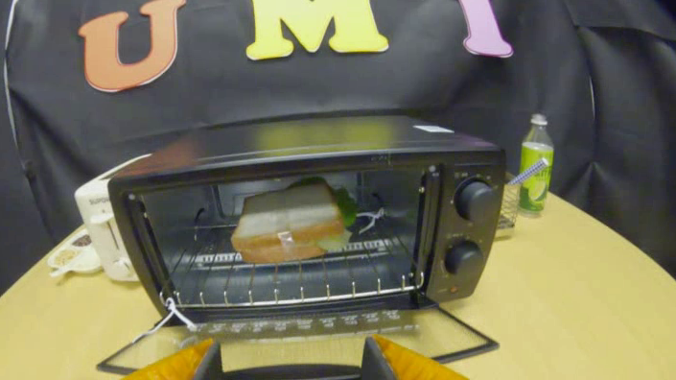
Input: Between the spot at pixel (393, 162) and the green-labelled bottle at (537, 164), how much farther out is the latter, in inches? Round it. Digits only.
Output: 6
